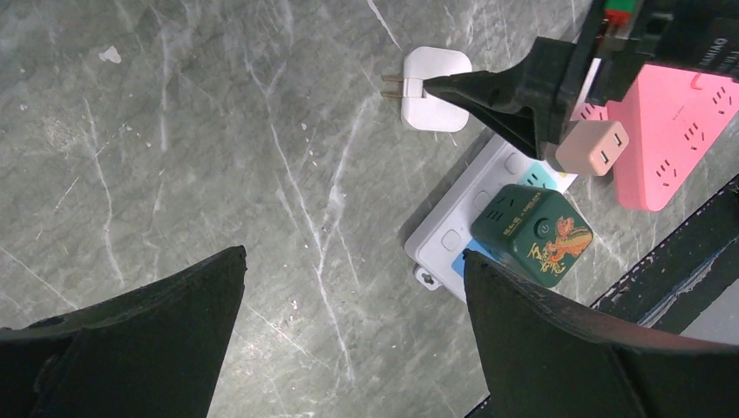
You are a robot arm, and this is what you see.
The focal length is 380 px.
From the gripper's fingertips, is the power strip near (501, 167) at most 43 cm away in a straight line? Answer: Yes.
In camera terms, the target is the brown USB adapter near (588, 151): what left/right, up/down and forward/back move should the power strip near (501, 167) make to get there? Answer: 5.5 cm to the right, 0.8 cm up and 3.2 cm back.
